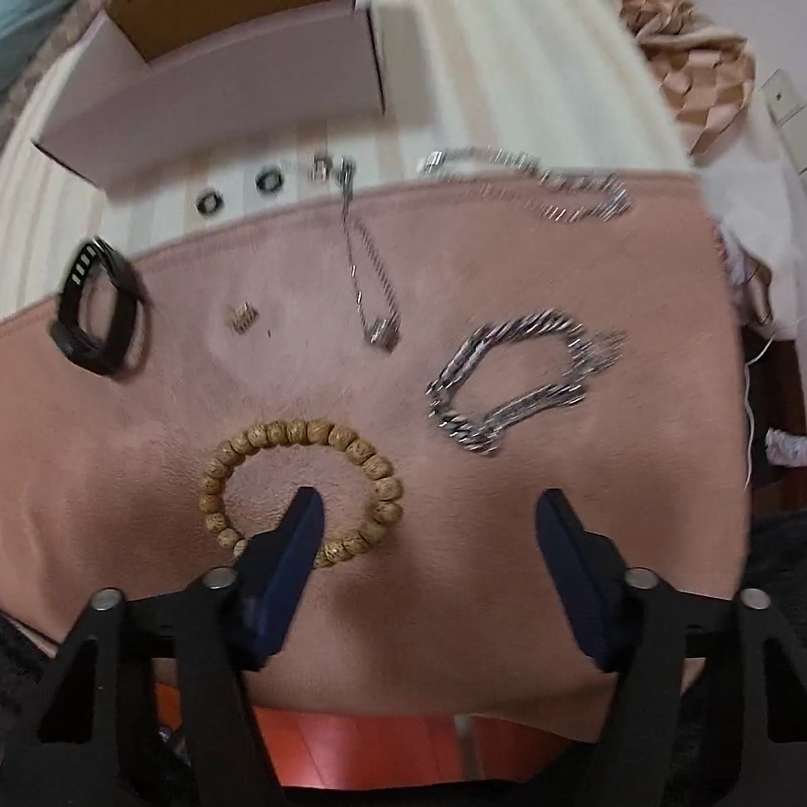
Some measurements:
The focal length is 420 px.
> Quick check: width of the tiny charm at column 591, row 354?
38 mm
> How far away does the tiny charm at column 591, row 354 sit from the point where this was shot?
162 mm
